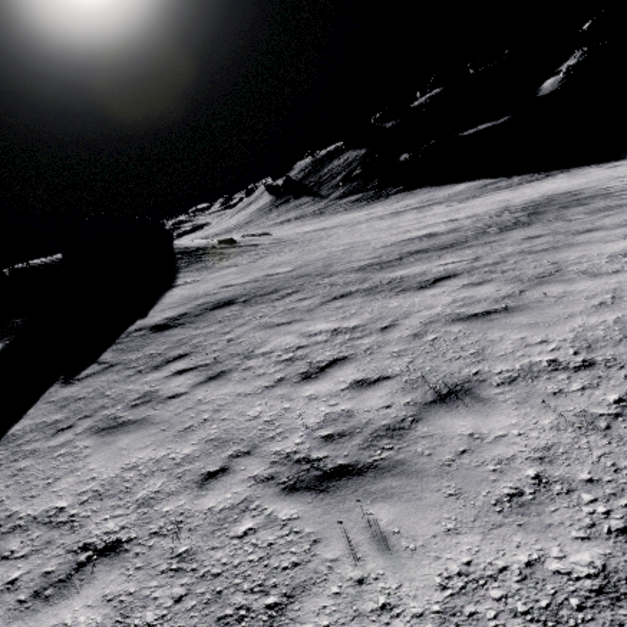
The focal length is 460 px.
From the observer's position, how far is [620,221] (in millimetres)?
11727

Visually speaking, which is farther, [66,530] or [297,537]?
[66,530]

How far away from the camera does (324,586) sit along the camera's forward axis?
3.18 m

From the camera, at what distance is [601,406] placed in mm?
4455

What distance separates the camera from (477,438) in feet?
14.5

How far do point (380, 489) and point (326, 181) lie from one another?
226ft

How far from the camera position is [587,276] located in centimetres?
806

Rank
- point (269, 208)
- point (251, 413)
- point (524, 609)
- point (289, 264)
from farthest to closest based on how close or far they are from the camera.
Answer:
point (269, 208) > point (289, 264) > point (251, 413) > point (524, 609)

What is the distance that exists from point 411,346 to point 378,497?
3.25 meters

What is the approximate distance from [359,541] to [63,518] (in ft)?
11.2

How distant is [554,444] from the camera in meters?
4.11

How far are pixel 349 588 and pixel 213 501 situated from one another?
1802 millimetres

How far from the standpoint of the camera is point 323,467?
14.9 feet

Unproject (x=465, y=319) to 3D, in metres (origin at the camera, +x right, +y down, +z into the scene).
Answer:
(2.27, 0.10, 7.39)

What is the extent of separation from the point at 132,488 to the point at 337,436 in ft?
7.96

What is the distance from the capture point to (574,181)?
26.3 metres

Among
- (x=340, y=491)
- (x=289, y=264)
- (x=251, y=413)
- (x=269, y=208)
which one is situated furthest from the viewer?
(x=269, y=208)

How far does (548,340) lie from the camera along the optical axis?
598cm

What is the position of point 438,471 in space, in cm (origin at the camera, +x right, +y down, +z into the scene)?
(105, 137, 410)

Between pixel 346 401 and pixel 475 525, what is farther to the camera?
pixel 346 401

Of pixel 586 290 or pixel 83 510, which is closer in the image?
pixel 83 510

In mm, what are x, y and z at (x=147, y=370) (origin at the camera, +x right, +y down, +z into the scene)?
(-3557, 1223, 9339)

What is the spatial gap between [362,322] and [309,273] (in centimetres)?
662
